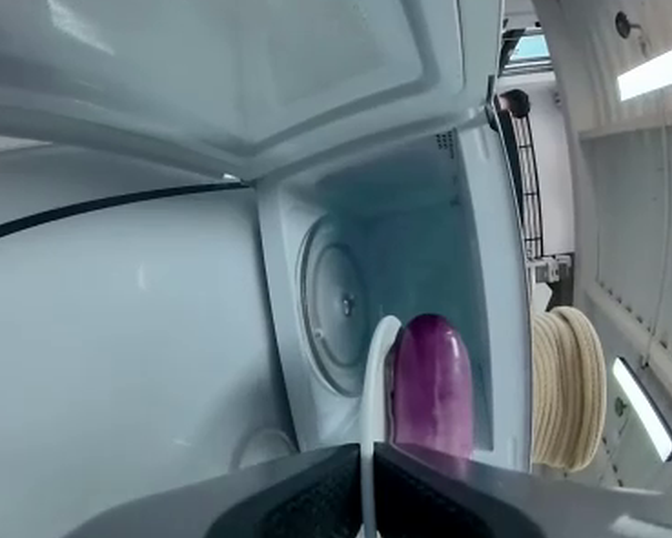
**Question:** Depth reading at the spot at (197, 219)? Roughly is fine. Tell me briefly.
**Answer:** Roughly 24cm.

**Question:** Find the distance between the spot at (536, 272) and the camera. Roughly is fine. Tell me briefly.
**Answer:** 272cm.

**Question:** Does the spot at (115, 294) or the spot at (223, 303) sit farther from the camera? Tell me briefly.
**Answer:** The spot at (223, 303) is the more distant one.

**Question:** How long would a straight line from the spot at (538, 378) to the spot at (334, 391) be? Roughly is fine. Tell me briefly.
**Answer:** Best guess: 23cm.

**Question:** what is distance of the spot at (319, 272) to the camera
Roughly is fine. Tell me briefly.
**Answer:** Somewhere near 33cm.

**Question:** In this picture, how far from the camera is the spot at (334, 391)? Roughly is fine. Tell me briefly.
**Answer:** It's roughly 29cm from the lens.

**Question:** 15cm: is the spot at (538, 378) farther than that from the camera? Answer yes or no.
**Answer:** Yes.

